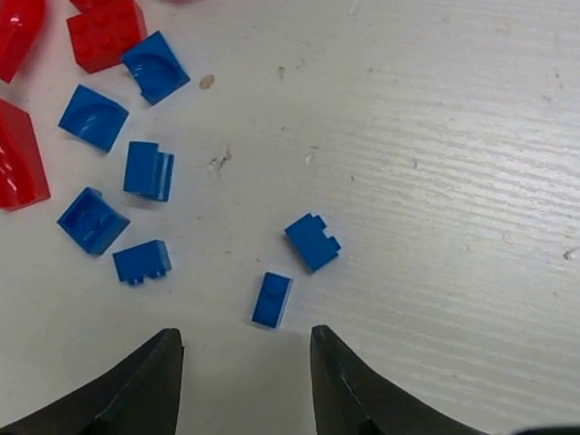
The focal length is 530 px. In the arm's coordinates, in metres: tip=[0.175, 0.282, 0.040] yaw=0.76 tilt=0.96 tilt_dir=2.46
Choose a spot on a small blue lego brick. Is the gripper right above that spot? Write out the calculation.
Small blue lego brick: at (94, 226)
Spot straight below the gripper: (259, 335)
Error right in the picture ≈ -0.052 m
Error up in the picture ≈ 0.035 m
Picture right, in the arm's axes = (cos(yaw), sin(yaw)) = (cos(0.76), sin(0.76)) = (0.725, 0.689)
Picture up, in the arm's axes = (-sin(yaw), cos(yaw)) = (-0.689, 0.725)
Move = error right * picture right + error up * picture up = -0.052 * (0.725, 0.689) + 0.035 * (-0.689, 0.725) = (-0.062, -0.010) m
Target = tip + move = (0.175, 0.282) + (-0.062, -0.010) = (0.113, 0.272) m
Length of the move = sqrt((-0.062)^2 + (-0.010)^2) = 0.063 m
Lined up (within 0.02 m)? 0.063 >= 0.02, so no
